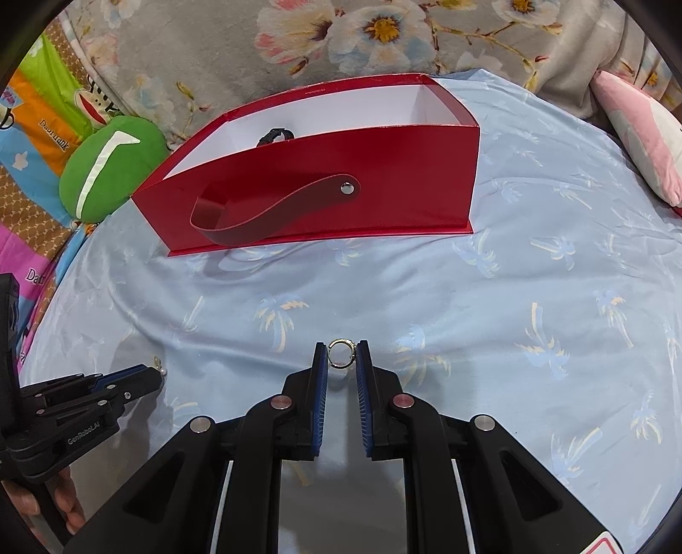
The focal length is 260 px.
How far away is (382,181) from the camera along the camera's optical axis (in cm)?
17.6

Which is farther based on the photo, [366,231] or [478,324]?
[366,231]

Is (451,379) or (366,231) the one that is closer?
(451,379)

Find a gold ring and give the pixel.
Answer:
[339, 352]

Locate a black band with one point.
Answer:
(275, 135)

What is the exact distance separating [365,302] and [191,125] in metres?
0.700

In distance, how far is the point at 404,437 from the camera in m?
0.064

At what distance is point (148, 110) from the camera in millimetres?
453

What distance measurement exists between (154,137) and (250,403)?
77.4 cm

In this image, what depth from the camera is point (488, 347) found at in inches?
5.48

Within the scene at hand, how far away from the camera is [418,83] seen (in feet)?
0.920

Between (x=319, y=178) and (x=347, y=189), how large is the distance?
21mm

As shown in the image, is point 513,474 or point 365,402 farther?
point 365,402

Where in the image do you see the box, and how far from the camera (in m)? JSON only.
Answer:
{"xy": [341, 196], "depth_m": 0.188}

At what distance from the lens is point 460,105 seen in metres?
0.164

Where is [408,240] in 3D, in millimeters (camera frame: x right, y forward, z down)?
(52, 203, -36)

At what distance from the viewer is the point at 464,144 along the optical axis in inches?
5.54

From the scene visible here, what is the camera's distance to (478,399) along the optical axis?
12.3 cm

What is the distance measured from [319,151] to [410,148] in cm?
6.1

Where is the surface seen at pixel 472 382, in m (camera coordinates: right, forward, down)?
(0.073, 0.129, 0.054)
